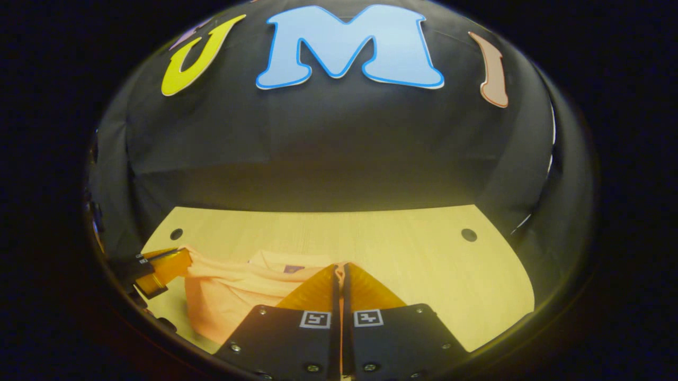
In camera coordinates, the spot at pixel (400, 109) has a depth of 0.270 metres.
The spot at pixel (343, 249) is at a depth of 0.349 metres.
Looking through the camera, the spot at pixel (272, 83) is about 0.230 metres away.
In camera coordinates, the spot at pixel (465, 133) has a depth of 0.297 metres.
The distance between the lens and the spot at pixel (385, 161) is 0.349 metres.
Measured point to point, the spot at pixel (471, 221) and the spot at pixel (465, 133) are 0.300 metres apart.
